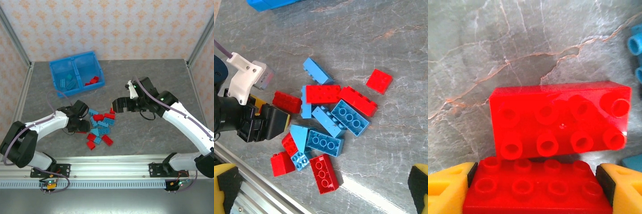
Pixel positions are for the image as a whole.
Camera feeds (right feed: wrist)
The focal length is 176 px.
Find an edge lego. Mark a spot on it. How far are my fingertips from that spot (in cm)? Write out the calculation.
Where the fingertips would meet: pixel (538, 172), depth ~ 9.4 cm
Edge lego: pixel (537, 189), depth ~ 7.8 cm
Forward = object depth - fingertip depth = 7.8 - 9.4 = -1.6 cm
Right of the fingertips ~ -0.1 cm
Down from the fingertips ~ 0.2 cm
Straight-line distance = sqrt(forward**2 + right**2 + down**2) = sqrt((-1.6)**2 + (-0.1)**2 + 0.2**2) = 1.6 cm
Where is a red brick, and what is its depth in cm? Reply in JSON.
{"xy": [529, 194], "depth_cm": 7.3}
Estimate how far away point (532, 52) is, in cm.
8.8
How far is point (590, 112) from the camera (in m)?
0.08
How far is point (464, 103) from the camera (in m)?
0.09
